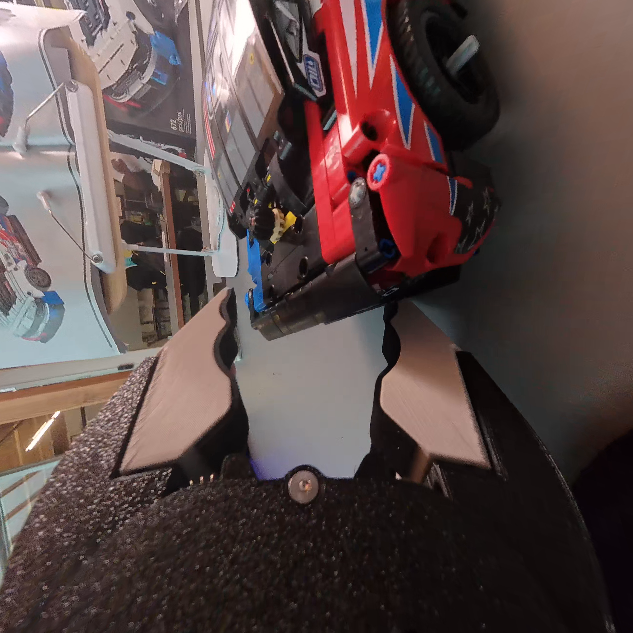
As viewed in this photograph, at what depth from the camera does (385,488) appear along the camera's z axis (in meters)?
0.052

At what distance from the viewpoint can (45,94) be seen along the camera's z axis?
28.9 cm

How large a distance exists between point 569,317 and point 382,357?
9.1 cm

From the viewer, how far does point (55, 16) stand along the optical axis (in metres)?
0.316

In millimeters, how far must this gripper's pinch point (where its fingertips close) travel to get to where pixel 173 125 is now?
582

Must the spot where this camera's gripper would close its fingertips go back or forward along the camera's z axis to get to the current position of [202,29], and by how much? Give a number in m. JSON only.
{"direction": "forward", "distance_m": 0.270}

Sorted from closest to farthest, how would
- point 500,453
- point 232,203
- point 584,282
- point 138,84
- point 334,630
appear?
point 334,630 → point 500,453 → point 584,282 → point 232,203 → point 138,84

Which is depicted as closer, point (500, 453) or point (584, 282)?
point (500, 453)

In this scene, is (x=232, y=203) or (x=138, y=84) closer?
(x=232, y=203)

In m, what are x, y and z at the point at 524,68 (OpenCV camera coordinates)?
(0.072, -0.086, 0.092)

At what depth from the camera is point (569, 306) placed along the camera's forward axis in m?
0.089

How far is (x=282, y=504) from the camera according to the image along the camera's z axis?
0.049 meters

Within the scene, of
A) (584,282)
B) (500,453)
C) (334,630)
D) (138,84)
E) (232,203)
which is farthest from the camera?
(138,84)

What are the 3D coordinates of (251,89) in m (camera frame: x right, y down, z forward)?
(-0.023, -0.080, 0.093)

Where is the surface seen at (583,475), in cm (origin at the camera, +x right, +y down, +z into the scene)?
(8.7, 5.2, 8.6)

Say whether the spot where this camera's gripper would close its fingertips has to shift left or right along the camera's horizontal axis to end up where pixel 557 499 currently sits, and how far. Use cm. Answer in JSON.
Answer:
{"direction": "right", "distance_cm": 4.9}

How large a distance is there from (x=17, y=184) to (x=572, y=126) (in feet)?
1.569

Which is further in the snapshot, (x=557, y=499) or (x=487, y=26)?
(x=487, y=26)

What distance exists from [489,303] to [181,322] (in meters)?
1.769

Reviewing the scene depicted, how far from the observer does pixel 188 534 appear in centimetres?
4.5

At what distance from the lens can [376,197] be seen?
7.0 cm

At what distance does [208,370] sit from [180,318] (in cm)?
174.7

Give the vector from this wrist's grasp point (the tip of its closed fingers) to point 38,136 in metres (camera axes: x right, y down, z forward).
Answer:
(-0.307, -0.185, 0.141)

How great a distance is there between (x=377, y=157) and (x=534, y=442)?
0.080 metres

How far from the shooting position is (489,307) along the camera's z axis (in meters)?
0.109

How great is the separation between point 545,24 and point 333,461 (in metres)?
0.265

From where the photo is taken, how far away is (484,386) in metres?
0.079
